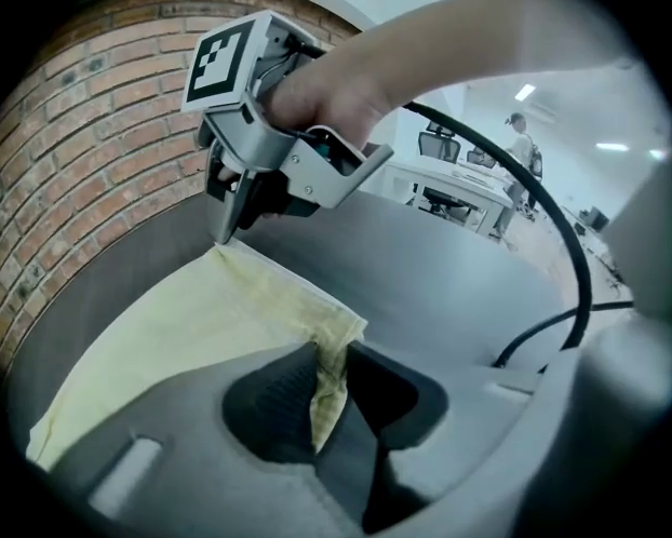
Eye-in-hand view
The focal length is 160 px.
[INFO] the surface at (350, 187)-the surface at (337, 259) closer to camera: surface at (350, 187)
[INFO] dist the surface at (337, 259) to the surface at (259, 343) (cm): 11.0
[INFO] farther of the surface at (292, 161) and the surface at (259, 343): surface at (259, 343)
